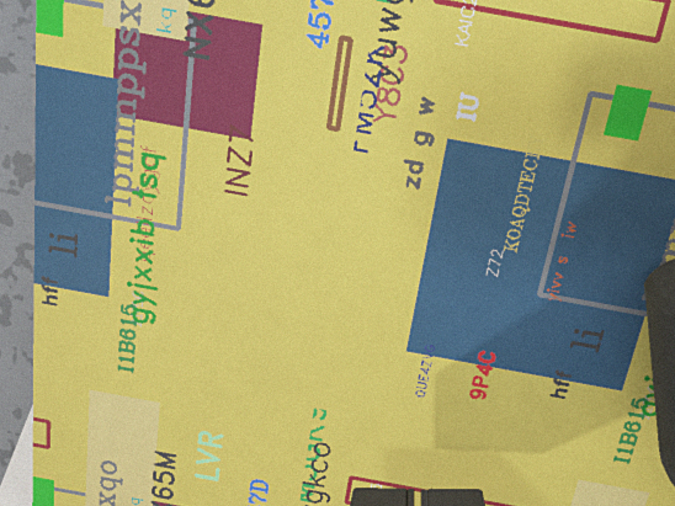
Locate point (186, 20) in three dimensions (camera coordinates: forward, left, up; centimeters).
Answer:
(12.3, 2.4, 3.8)

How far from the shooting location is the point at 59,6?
0.13 meters

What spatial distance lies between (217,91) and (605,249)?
0.234 feet

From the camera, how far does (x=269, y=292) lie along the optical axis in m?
0.14

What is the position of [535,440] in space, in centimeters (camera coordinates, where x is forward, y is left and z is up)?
(13.9, -3.8, -3.6)

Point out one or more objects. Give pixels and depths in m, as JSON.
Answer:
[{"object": "book", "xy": [439, 236], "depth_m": 0.129}]

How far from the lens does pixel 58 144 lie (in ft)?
0.44

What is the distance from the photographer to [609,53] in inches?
4.55

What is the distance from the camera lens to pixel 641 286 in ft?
0.42

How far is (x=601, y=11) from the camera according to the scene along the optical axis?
114mm

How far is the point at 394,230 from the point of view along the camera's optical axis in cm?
13.0

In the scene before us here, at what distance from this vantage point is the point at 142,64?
0.416ft

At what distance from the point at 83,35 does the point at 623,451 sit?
122 mm
